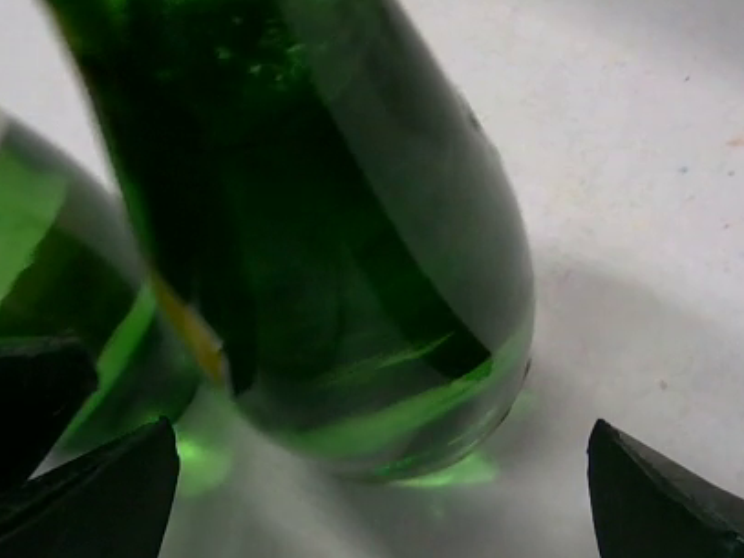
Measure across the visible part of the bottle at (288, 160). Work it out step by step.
Actual span ≈ 4.0 cm
Edge pixels: (138, 229), (451, 87)
Apparent span = √((451 − 138)² + (229 − 87)²) = 344 px
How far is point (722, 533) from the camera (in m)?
0.089
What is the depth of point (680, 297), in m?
0.206
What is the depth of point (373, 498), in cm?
20.0
